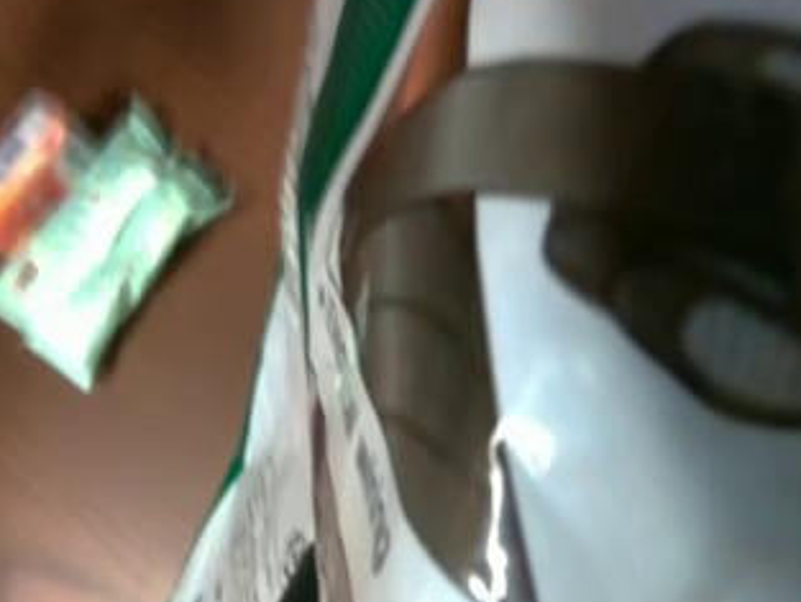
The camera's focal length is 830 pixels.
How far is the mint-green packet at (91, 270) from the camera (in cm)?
44.0
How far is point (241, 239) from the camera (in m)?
0.450
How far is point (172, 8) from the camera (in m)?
0.488
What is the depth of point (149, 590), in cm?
41.4
